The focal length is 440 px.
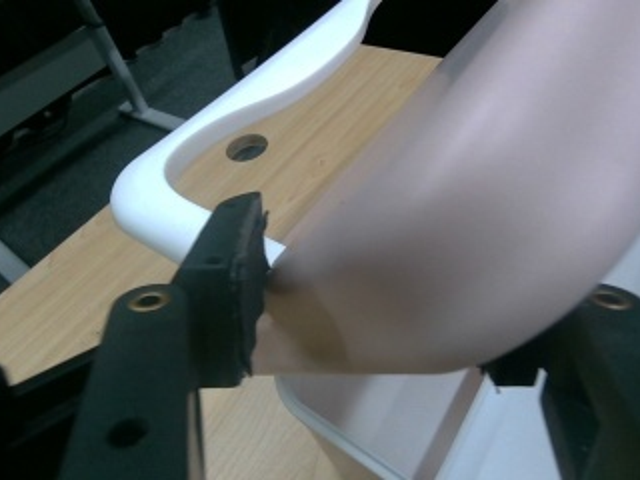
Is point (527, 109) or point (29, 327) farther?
point (29, 327)

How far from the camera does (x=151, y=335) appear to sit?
66mm

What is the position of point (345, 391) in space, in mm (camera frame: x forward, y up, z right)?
(196, -68, 11)

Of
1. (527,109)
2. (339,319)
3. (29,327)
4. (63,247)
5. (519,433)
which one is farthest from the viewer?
(63,247)

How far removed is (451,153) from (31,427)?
7.4cm

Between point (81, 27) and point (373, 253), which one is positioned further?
point (81, 27)

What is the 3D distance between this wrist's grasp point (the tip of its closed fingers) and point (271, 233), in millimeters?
309

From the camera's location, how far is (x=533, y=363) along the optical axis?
0.08 meters

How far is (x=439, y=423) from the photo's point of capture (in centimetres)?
18.2

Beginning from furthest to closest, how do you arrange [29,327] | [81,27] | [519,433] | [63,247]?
[81,27] → [63,247] → [29,327] → [519,433]

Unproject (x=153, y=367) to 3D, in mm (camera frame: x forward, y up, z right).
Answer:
(59, -17, -23)

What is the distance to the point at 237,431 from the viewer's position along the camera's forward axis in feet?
0.97

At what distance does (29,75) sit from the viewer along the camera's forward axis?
1.50 m

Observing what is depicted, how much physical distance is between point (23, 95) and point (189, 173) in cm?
140.7

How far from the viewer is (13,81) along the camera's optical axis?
1.46 m

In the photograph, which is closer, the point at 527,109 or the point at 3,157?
the point at 527,109

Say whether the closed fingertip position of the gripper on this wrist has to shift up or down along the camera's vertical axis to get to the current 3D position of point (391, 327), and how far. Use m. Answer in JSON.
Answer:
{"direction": "down", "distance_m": 0.020}

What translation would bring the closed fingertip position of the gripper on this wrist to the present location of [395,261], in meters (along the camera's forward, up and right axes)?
(-0.037, -0.008, 0.007)

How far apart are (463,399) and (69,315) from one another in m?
0.35

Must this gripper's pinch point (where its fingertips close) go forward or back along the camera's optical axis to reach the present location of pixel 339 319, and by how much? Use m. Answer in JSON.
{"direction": "back", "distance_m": 0.021}

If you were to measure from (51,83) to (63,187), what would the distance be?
0.38m

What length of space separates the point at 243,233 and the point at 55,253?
438 millimetres

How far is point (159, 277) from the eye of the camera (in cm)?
40.0

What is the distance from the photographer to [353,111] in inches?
20.39

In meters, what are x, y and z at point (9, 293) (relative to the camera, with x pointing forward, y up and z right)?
(0.419, -0.051, -0.301)

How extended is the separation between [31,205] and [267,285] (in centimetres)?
184.6

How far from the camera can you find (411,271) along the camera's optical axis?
70mm
